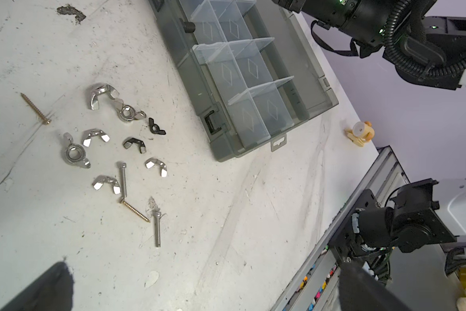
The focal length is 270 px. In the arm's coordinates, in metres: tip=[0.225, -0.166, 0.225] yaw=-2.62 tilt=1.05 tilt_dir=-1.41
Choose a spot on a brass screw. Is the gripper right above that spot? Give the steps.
Brass screw: pixel (26, 98)
Where the gripper would land: (87, 280)
Error right in the picture ~ -0.090 m
Error up in the picture ~ 0.152 m
Picture right, in the arm's axes = (cos(yaw), sin(yaw)) = (cos(-2.62), sin(-2.62)) = (-0.867, -0.498)
Picture up, in the arm's axes = (-sin(yaw), cos(yaw)) = (0.498, -0.867)
Move = error right * picture right + error up * picture up = -0.090 * (-0.867, -0.498) + 0.152 * (0.498, -0.867) = (0.154, -0.087) m
Goal = tip + move = (0.225, -0.166) + (0.154, -0.087) = (0.379, -0.253) m
Distance to move = sqrt(0.154**2 + (-0.087)**2) = 0.177 m
Lined up (within 0.02 m)? 0.177 >= 0.02, so no
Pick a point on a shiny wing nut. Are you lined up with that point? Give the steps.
Shiny wing nut: pixel (153, 162)
Where the gripper would land: (87, 280)
Error right in the picture ~ 0.052 m
Error up in the picture ~ 0.118 m
Picture right, in the arm's axes = (cos(yaw), sin(yaw)) = (cos(-2.62), sin(-2.62)) = (-0.867, -0.498)
Picture up, in the arm's axes = (-sin(yaw), cos(yaw)) = (0.498, -0.867)
Move = error right * picture right + error up * picture up = 0.052 * (-0.867, -0.498) + 0.118 * (0.498, -0.867) = (0.014, -0.128) m
Goal = tip + move = (0.225, -0.166) + (0.014, -0.128) = (0.239, -0.294) m
Distance to move = sqrt(0.014**2 + (-0.128)**2) = 0.129 m
Lined up (within 0.02 m)? 0.129 >= 0.02, so no
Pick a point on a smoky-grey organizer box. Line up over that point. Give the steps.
Smoky-grey organizer box: pixel (251, 74)
Where the gripper would land: (87, 280)
Error right in the picture ~ 0.197 m
Error up in the picture ~ 0.283 m
Picture right, in the arm's axes = (cos(yaw), sin(yaw)) = (cos(-2.62), sin(-2.62)) = (-0.867, -0.498)
Picture up, in the arm's axes = (-sin(yaw), cos(yaw)) = (0.498, -0.867)
Move = error right * picture right + error up * picture up = 0.197 * (-0.867, -0.498) + 0.283 * (0.498, -0.867) = (-0.030, -0.343) m
Goal = tip + move = (0.225, -0.166) + (-0.030, -0.343) = (0.195, -0.509) m
Distance to move = sqrt((-0.030)**2 + (-0.343)**2) = 0.344 m
Lined up before the move (within 0.02 m)? 0.344 >= 0.02, so no
